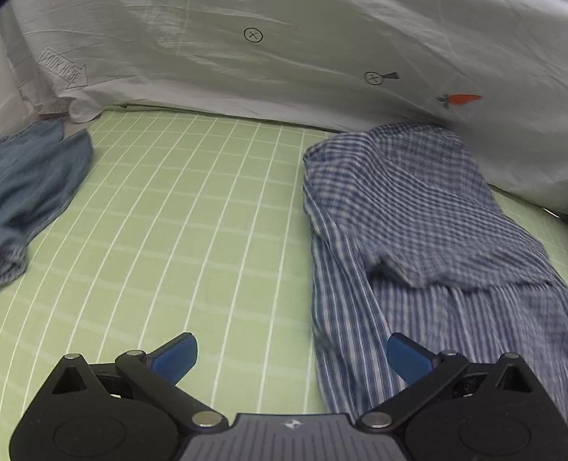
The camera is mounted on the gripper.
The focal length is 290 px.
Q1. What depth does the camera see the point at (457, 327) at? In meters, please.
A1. The point at (457, 327) sits about 0.243 m away.

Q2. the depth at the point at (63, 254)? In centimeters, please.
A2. I'd say 26.0 cm.

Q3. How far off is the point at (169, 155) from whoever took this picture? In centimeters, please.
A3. 38.7 cm from the camera.

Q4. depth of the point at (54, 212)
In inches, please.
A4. That's 11.5 in.

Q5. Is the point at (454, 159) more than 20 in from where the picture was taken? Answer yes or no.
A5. no

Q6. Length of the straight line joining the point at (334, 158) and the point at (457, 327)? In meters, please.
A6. Looks like 0.234 m.

